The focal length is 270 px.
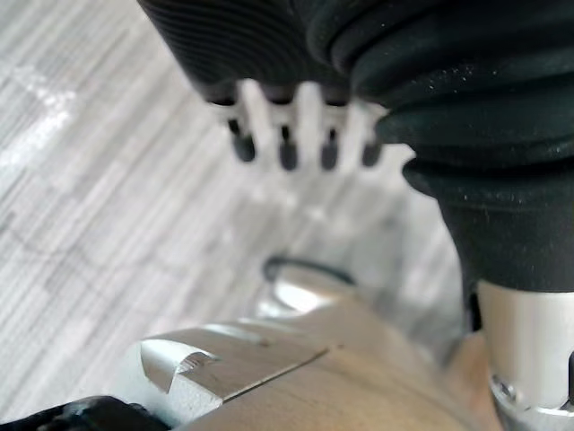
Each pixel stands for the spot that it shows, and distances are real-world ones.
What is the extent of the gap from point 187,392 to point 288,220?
1.512ft

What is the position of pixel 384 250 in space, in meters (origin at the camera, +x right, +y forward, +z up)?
(0.177, 0.541, -0.055)

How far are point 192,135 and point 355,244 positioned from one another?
0.385 meters

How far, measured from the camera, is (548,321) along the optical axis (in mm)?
66

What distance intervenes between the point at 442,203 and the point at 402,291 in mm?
512

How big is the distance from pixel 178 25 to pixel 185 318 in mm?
517

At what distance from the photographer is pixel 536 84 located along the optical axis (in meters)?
0.045

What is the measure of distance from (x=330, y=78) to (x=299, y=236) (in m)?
0.436

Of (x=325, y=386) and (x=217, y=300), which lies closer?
(x=325, y=386)

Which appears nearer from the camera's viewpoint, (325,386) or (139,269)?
(325,386)

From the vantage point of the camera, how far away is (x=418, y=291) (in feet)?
1.772

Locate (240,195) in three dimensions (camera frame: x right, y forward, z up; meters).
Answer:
(-0.106, 0.530, 0.055)

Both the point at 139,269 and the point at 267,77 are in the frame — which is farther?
the point at 139,269

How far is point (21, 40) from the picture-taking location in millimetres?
531

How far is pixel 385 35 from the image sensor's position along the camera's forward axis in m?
0.054

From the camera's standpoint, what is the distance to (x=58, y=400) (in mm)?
485

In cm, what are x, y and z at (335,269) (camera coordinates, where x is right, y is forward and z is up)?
(8.0, 53.2, -9.1)

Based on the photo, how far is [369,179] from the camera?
548mm

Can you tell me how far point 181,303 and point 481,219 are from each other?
0.534 metres

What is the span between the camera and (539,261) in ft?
0.206

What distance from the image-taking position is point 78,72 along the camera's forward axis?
1.741 ft
